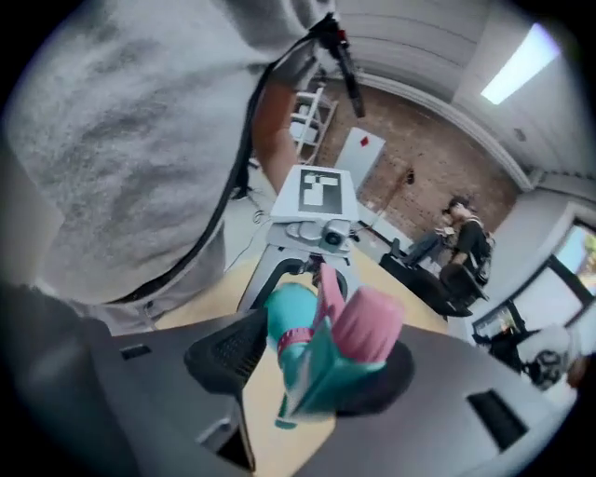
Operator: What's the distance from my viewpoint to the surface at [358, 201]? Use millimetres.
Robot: 2794 mm
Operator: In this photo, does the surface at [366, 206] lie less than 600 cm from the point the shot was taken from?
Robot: yes
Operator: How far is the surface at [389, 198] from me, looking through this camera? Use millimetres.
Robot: 2403 mm
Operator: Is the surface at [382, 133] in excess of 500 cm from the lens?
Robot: no
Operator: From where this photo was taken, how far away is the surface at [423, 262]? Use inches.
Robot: 89.4 in
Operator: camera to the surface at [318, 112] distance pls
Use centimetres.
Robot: 220.5 cm
